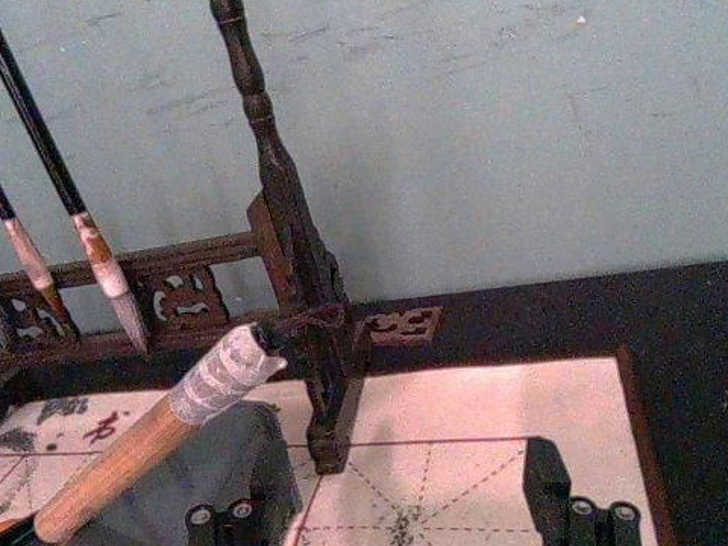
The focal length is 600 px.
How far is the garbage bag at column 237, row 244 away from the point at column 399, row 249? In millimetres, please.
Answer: Not in this picture
Find the rack post and give the pixel.
Answer: column 279, row 210
